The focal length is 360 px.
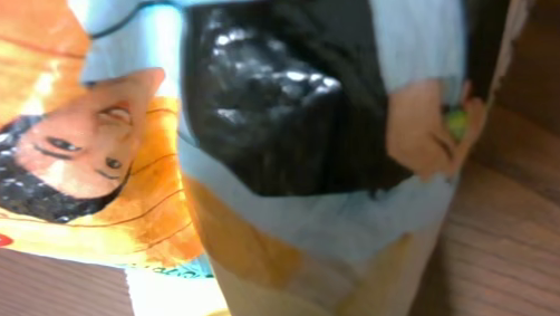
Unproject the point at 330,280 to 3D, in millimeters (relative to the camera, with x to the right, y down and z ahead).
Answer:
(9, 21, 62)

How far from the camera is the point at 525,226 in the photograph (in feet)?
0.306

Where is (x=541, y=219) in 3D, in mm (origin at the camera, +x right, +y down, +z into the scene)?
(70, 16, 92)

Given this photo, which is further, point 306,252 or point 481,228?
point 481,228

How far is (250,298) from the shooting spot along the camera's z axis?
6.6cm

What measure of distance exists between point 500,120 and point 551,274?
0.164 feet

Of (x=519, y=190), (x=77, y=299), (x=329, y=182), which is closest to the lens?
(x=329, y=182)

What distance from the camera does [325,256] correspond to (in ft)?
0.201

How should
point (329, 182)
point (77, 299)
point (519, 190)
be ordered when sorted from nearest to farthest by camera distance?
point (329, 182), point (519, 190), point (77, 299)

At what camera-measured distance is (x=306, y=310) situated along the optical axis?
0.062m

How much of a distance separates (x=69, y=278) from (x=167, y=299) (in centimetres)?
4.1

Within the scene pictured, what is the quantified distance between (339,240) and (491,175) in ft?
0.179

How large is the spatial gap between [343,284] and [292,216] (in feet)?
0.050

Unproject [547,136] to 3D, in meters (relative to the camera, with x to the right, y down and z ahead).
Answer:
(0.065, -0.005, 0.084)

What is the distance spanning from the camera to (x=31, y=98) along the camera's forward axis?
72 millimetres

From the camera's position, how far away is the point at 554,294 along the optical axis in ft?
0.325

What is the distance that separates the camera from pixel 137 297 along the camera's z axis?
0.446 feet

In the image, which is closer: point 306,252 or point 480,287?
point 306,252

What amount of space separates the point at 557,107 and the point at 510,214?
30 millimetres

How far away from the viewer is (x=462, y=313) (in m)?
0.108

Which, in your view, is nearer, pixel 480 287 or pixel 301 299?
pixel 301 299

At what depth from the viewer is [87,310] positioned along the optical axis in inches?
5.77

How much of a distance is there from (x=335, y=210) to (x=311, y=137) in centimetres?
1.3
